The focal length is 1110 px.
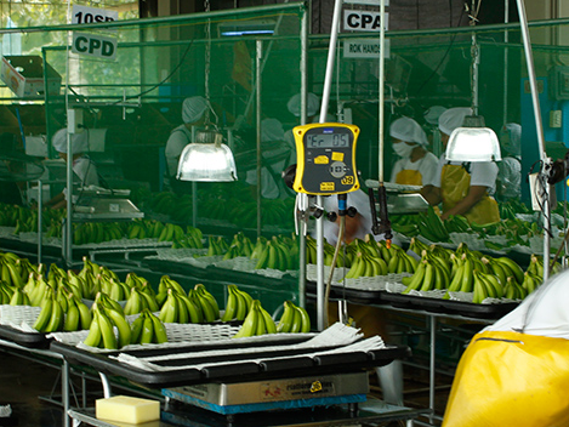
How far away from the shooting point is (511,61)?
7678mm

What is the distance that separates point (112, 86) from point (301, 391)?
11.3ft

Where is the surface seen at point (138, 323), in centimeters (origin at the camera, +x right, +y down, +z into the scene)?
(-57, 43, 435)

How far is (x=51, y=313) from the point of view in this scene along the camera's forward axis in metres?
4.51

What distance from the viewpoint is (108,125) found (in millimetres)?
6761

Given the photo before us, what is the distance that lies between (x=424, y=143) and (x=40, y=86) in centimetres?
277

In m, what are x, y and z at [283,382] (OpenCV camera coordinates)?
(0.00, 0.58, 3.81)

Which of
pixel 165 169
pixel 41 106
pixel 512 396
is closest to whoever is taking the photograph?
pixel 512 396

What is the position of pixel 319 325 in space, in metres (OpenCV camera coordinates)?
(0.15, 0.47, 4.66)

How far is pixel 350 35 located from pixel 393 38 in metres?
0.56

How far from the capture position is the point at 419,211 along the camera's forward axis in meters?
7.88

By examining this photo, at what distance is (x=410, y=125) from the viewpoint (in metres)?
8.05

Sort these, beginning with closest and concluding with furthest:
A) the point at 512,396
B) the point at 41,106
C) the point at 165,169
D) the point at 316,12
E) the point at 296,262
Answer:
the point at 512,396 < the point at 296,262 < the point at 165,169 < the point at 41,106 < the point at 316,12

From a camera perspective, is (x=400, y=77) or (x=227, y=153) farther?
(x=400, y=77)

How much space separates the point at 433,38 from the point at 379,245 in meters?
5.26

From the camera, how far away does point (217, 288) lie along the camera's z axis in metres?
5.76

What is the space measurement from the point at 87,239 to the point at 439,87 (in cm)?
283

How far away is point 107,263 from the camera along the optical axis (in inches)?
259

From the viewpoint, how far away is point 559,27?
10.6 m

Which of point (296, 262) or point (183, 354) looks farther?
point (296, 262)

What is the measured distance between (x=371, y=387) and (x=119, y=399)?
13.8ft

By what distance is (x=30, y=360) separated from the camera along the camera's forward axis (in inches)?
344

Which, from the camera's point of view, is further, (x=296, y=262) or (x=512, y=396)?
(x=296, y=262)
